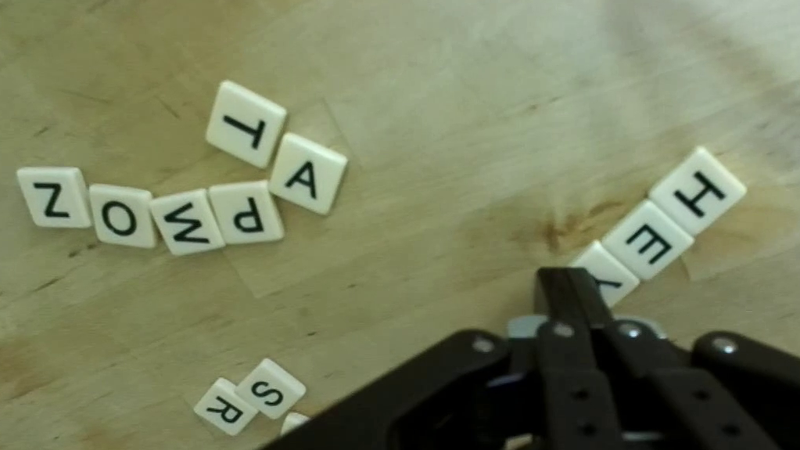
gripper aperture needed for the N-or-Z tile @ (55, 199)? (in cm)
Around 2.0 centimeters across.
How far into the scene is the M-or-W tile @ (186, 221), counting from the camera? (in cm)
I'd estimate 17.4 centimeters.
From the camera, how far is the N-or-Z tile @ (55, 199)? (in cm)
17.6 centimeters from the camera.
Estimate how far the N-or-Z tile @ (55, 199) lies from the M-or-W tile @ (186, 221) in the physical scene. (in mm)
My estimate is 41 millimeters.
